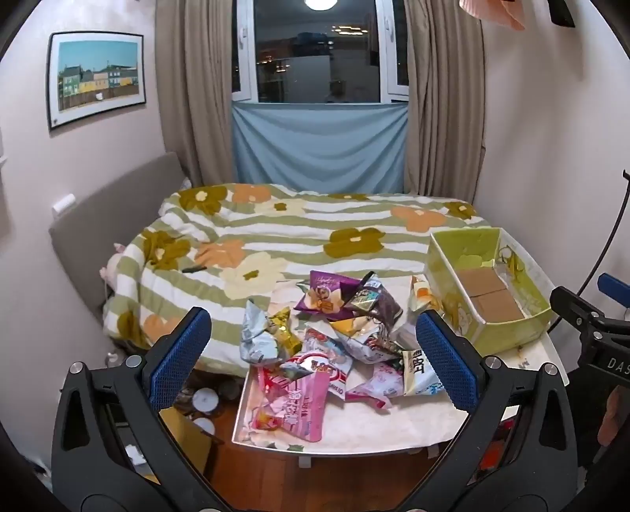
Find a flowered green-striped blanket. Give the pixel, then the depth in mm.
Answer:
(276, 236), 1111 mm

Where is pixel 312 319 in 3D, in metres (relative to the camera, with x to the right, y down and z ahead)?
(-0.007, 0.169, 0.504)

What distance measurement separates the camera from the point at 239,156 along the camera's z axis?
5.410 feet

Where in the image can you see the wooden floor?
(226, 449)

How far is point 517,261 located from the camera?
46.8 cm

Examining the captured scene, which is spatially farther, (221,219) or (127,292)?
(221,219)

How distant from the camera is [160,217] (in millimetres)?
1052

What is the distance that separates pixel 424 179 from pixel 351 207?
2.068 feet

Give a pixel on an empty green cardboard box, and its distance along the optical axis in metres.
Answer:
(492, 292), 0.504 metres

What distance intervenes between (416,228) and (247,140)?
127.4cm

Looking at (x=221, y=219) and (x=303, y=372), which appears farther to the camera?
(x=221, y=219)

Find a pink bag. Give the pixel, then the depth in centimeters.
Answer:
[291,410], 27.9 centimeters

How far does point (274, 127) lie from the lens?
1541mm

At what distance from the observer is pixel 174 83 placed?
115.2 cm

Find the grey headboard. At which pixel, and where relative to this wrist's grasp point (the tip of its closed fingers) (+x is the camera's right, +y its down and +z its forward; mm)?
[118, 221], offset (-949, -130, 755)

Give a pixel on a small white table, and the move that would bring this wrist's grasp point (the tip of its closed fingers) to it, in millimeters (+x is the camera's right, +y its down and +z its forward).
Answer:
(394,425), offset (127, 263, 160)

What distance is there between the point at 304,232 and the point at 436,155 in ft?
3.50

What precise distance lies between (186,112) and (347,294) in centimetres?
155.5

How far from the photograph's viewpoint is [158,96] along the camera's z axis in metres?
1.20

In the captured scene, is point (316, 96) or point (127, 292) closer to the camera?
point (127, 292)

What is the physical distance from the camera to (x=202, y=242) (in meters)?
1.06

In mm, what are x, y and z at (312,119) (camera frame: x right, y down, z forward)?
(-17, -827, 1507)

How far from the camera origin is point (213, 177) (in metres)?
1.52
